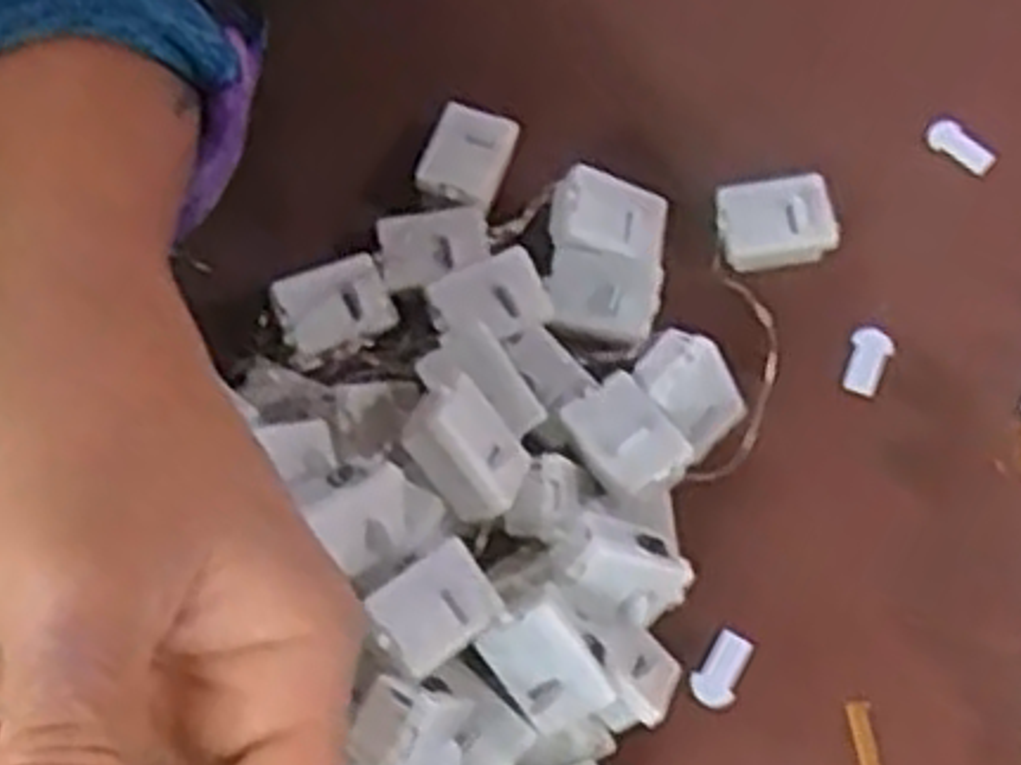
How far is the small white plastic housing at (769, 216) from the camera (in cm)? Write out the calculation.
Edges: (717, 234), (836, 216)
Physical span: about 3.0 cm
Apparent span = sqrt((836 - 717)^2 + (234 - 216)^2) = 120 px
Focal length: about 1420 px
Depth = focal length * physical span / apparent span = 1420 * 3.0 / 120 = 35.5 cm
